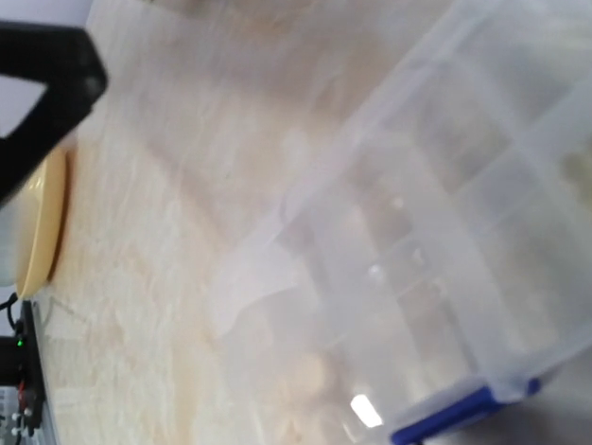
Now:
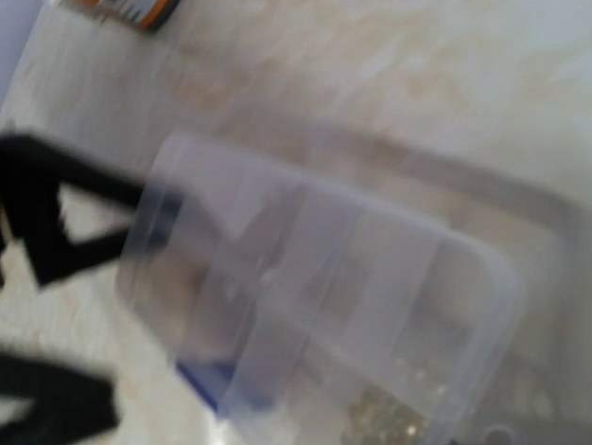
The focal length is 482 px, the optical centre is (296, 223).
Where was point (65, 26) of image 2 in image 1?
[116, 18]
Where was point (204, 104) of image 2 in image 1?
[268, 39]
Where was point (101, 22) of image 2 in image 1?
[152, 1]
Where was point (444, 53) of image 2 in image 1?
out of view
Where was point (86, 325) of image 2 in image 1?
[162, 287]
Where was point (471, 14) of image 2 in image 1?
out of view
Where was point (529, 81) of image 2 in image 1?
out of view
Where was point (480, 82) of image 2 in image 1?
out of view
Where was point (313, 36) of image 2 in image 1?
out of view
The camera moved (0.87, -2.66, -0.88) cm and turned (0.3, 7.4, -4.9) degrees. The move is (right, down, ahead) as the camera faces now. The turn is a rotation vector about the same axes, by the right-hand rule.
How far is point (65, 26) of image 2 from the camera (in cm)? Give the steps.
Match in image 1: (116, 18)
Lens distortion: too large to triangulate
Depth ≈ 41.9 cm
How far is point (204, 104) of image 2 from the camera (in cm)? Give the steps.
Match in image 1: (268, 39)
Lens distortion: too large to triangulate
Depth ≈ 19.6 cm
